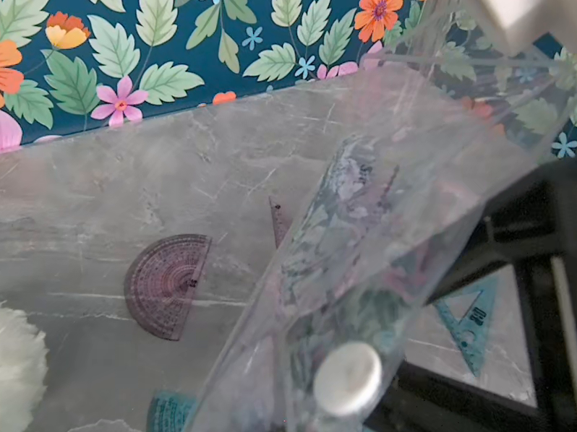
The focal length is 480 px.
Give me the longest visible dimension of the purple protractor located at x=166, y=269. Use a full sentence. The longest visible dimension of the purple protractor located at x=166, y=269 is 83 mm.
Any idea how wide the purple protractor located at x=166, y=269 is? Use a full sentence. The estimated width of the purple protractor located at x=166, y=269 is 58 mm.
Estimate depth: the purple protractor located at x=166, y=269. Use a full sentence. From where the picture was taken, the purple protractor located at x=166, y=269 is about 406 mm away.
